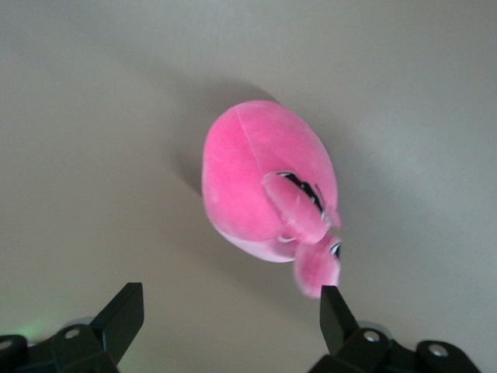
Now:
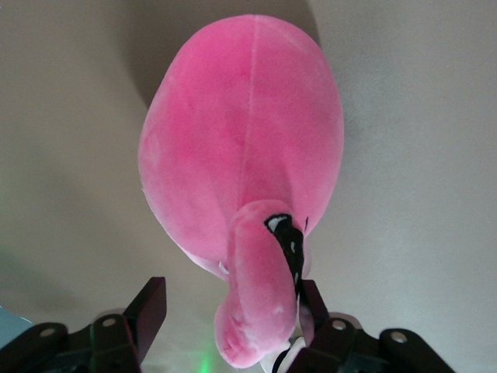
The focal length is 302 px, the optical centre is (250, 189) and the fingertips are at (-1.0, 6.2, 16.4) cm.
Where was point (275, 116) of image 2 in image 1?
[264, 139]
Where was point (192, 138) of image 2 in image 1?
[229, 172]
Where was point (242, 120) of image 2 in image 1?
[248, 149]
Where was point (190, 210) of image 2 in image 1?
[245, 210]
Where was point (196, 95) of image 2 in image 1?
[221, 152]
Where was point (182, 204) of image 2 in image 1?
[240, 209]
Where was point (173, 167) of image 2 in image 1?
[227, 192]
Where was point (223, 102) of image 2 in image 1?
[235, 147]
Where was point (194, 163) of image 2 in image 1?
[236, 183]
